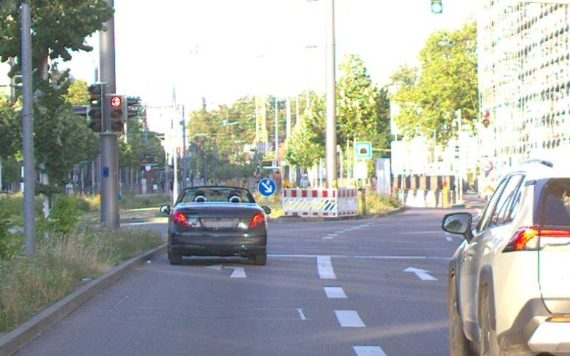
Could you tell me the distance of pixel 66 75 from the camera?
38720mm

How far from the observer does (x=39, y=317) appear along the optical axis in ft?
75.6

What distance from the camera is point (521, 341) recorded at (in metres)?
16.1

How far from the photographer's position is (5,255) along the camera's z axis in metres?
28.3

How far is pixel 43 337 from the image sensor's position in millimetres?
21309
